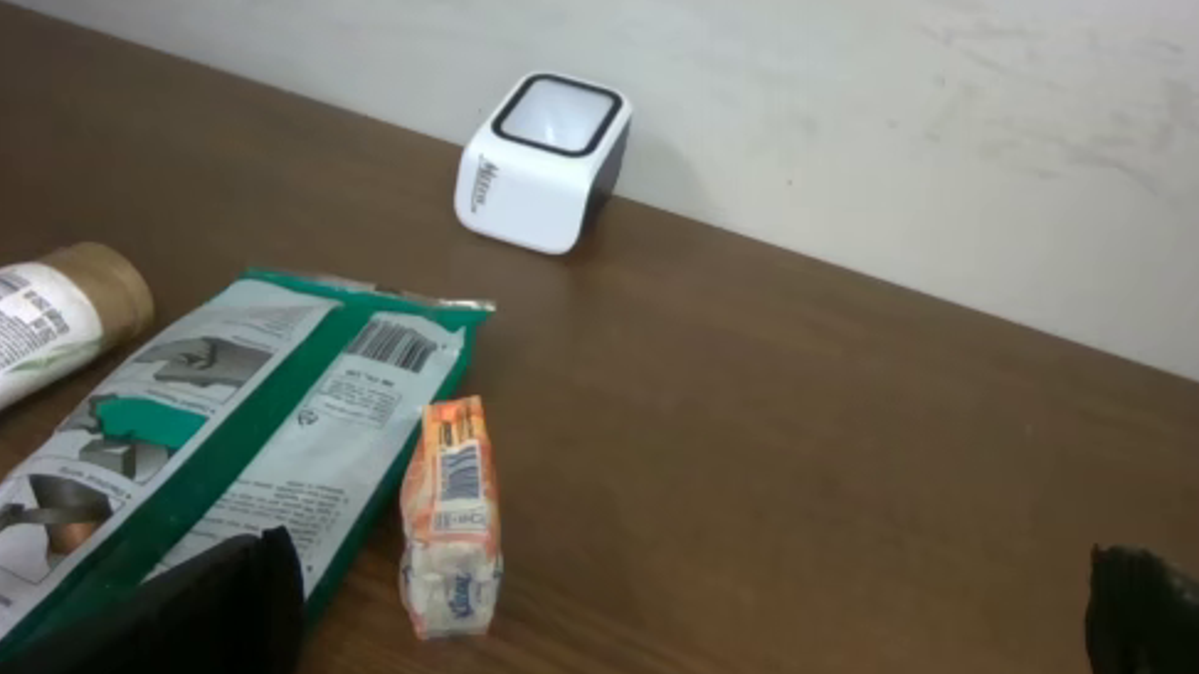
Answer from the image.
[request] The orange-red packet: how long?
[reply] 83 millimetres
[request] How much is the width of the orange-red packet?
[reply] 31 millimetres
